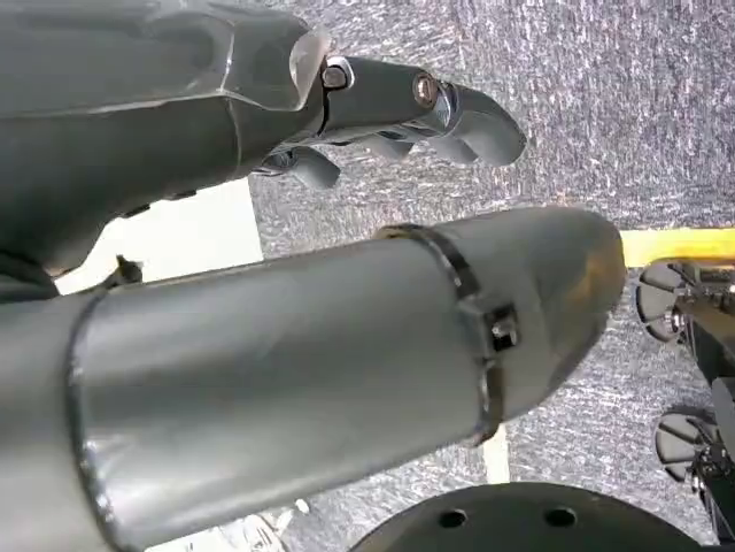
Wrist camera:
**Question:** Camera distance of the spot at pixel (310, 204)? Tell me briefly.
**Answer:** It's about 96.6 cm away.

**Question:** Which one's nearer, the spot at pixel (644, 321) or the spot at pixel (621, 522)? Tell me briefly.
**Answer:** The spot at pixel (621, 522), it seems.

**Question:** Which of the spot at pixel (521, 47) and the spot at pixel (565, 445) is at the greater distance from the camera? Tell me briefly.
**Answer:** I think the spot at pixel (565, 445).

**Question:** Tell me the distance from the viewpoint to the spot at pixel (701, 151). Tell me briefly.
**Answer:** Roughly 49.2 cm.

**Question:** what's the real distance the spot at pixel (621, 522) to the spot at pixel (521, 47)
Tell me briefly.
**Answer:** Approximately 59.8 cm.

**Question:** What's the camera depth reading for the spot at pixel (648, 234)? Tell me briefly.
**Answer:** The camera is 54.5 cm from the spot at pixel (648, 234).

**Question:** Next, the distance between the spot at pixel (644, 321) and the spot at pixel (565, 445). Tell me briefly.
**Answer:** Close to 23.7 cm.

